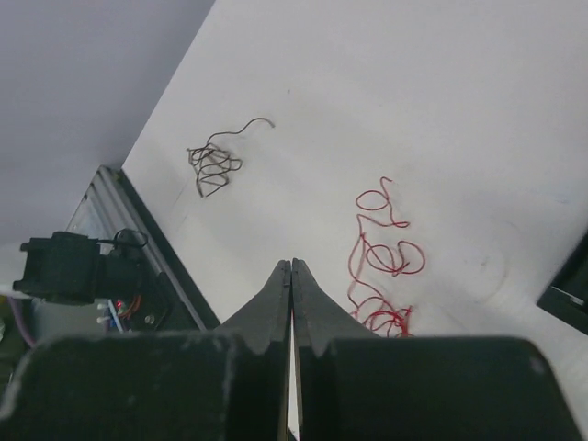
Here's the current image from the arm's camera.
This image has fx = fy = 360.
In the comparison between the spot at (298,135) and the spot at (496,186), the closer to the camera is the spot at (496,186).
In camera coordinates, the spot at (184,33) has a depth of 0.687 m.
The camera is separated from the spot at (185,186) by 0.536 m.
The spot at (489,45) has a depth from the camera of 0.310 m.
